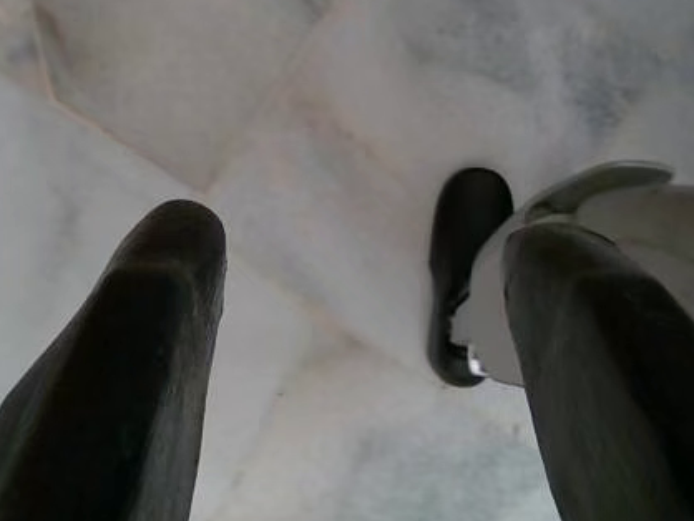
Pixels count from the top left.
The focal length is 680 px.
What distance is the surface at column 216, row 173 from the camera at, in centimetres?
61.3 cm
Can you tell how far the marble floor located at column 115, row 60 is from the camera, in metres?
0.600 m
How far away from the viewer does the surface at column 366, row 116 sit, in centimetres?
60.3 cm
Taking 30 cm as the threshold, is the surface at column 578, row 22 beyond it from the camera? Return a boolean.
true
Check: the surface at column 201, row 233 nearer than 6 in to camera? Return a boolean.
true
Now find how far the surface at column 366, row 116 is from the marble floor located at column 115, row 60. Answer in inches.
9.3 in
